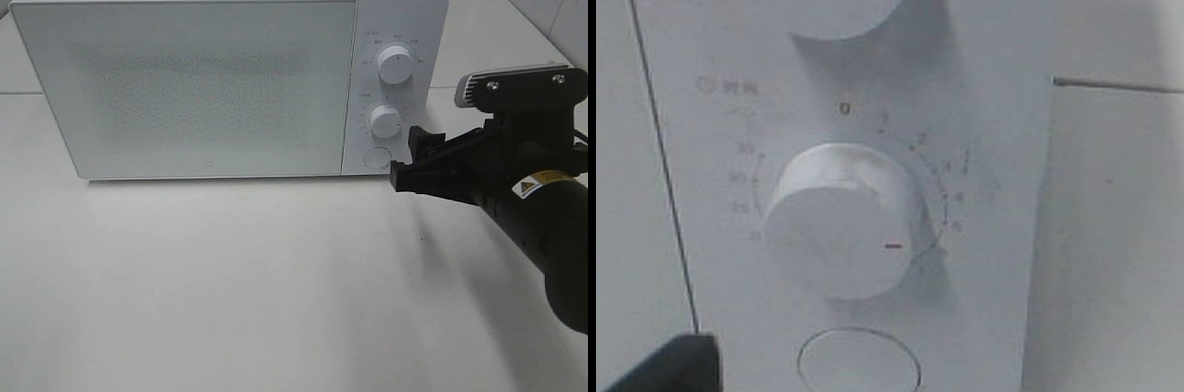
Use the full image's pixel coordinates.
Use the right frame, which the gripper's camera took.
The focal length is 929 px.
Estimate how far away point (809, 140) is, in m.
0.224
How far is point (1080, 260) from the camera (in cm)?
38.6
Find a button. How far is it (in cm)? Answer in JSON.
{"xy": [856, 368], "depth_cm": 26.9}
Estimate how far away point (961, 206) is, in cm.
23.2
